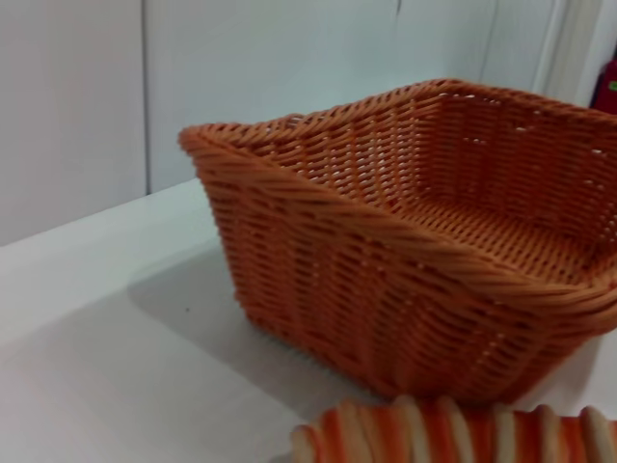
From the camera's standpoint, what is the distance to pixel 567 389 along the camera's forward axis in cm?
28.2

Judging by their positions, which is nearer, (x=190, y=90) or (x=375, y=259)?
(x=375, y=259)

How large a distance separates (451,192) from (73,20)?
28.1cm

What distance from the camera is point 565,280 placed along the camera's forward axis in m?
0.362

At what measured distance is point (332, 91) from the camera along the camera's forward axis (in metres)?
0.623

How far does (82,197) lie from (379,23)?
1.353 feet

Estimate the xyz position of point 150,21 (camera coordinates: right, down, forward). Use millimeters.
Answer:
(-100, -141, 392)

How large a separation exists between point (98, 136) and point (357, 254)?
0.242 meters

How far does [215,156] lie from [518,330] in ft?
0.429

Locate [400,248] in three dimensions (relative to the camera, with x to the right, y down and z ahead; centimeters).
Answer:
(3.3, 0.5, 19.5)

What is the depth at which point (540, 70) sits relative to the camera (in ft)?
3.842

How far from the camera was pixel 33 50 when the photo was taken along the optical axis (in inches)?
12.98

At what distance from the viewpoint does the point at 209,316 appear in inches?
12.08

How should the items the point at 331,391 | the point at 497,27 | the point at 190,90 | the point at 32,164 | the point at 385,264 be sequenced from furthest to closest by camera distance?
the point at 497,27
the point at 190,90
the point at 32,164
the point at 331,391
the point at 385,264

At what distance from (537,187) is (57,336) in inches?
12.58

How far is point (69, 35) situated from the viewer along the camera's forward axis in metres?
0.346

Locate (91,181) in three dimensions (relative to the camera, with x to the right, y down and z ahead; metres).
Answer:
(-0.140, -0.035, 0.393)

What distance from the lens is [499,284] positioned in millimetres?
178

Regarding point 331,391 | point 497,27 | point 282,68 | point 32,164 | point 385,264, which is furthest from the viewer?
point 497,27

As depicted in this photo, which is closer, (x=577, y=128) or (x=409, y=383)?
(x=409, y=383)

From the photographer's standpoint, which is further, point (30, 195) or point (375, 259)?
point (30, 195)

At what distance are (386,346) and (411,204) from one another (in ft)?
0.707

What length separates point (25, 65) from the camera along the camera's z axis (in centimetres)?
32.9
